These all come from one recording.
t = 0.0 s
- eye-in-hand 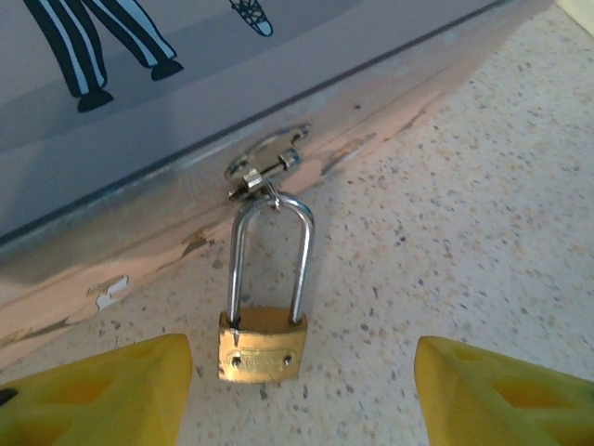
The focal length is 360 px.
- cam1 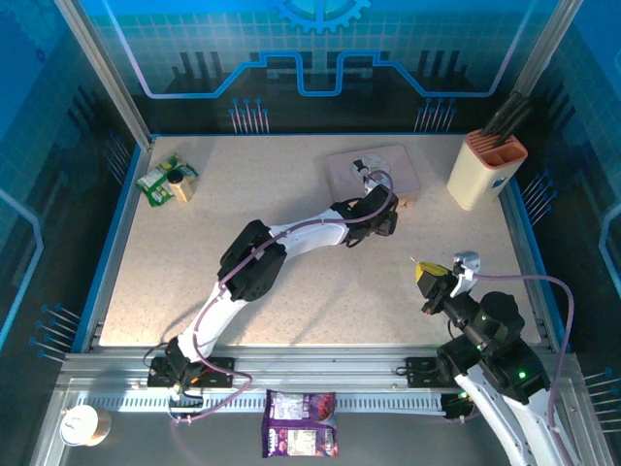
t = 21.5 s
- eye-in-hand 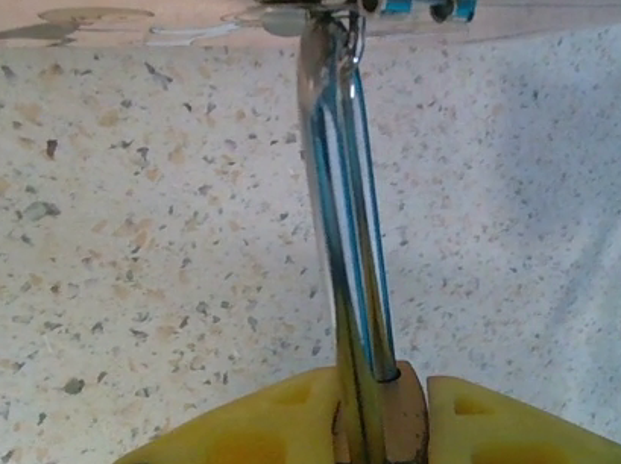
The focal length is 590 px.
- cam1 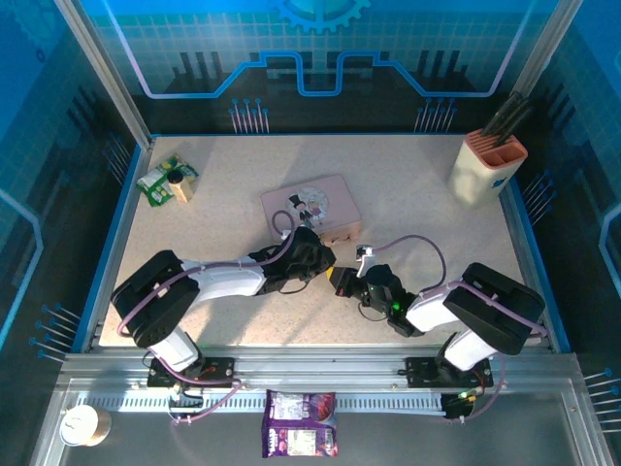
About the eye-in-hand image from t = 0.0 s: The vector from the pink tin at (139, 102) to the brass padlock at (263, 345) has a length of 8.4 centimetres.
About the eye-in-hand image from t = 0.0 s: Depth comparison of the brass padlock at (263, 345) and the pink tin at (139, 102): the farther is the brass padlock.
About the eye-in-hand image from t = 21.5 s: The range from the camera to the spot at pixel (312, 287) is 16.3 centimetres.
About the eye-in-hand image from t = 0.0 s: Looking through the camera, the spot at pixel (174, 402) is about 8.4 centimetres away.
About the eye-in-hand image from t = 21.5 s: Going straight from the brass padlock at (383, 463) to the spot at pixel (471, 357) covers 15.1 centimetres.
